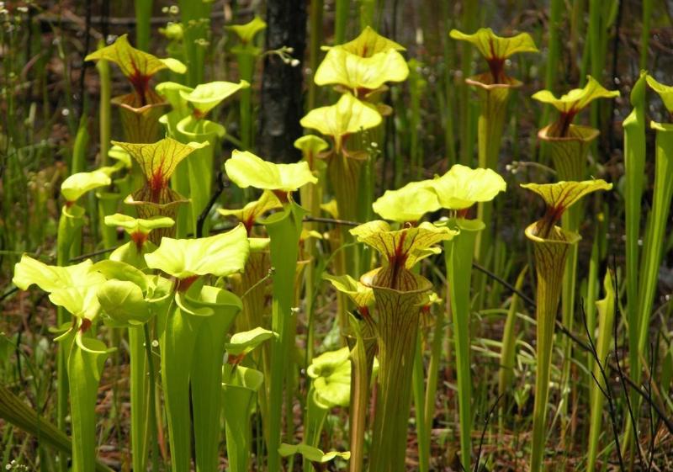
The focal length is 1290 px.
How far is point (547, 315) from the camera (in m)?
1.633
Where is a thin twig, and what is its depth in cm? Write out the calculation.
Pixel: (619, 368)
Edges: (612, 258), (641, 464)
Size in the image = sqrt((641 - 612)**2 + (464 - 258)**2) = 208 px
Real size ~ 25.1 cm
Depth = focal length * real size / size in the image = 1290 * 25.1 / 208 = 155.7 cm
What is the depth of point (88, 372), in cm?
141.1
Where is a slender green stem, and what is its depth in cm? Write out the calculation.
Pixel: (634, 223)
Edges: (624, 450), (642, 74)
Size in the image = sqrt((642 - 624)**2 + (450 - 74)**2) = 376 px
Real size ~ 49.8 cm
Depth = focal length * real size / size in the image = 1290 * 49.8 / 376 = 170.9 cm
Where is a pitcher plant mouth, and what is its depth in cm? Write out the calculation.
Pixel: (569, 134)
Edges: (537, 135), (600, 133)
Size in the image = sqrt((600 - 537)**2 + (135 - 133)**2) = 63 px
Real size ~ 8.7 cm
Depth = focal length * real size / size in the image = 1290 * 8.7 / 63 = 178.1 cm
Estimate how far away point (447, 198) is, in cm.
151.6
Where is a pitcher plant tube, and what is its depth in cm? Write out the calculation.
Pixel: (570, 169)
Edges: (563, 429), (588, 76)
Size in the image = sqrt((588 - 563)**2 + (429 - 76)**2) = 354 px
Real size ~ 49.1 cm
Depth = focal length * real size / size in the image = 1290 * 49.1 / 354 = 178.9 cm
